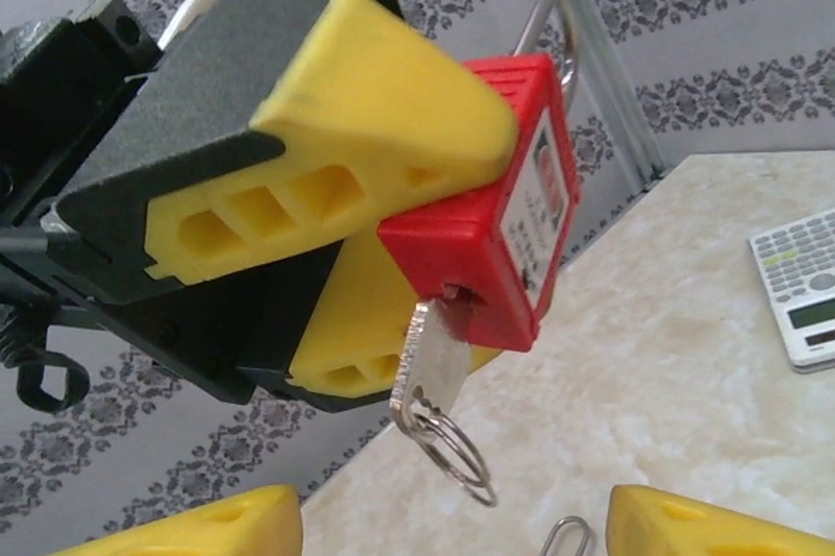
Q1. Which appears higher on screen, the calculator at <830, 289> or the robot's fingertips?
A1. the calculator at <830, 289>

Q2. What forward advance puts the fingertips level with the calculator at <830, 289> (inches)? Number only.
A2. 12.1

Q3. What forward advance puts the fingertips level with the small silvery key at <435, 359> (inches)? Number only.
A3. 0.6

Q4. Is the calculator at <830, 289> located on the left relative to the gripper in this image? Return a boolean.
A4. false

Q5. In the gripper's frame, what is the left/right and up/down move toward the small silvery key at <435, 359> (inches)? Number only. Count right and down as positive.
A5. -0.1, -0.8

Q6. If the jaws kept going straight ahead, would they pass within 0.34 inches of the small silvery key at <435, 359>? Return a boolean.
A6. false

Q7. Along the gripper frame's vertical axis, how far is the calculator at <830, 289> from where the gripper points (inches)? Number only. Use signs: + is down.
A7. 3.9

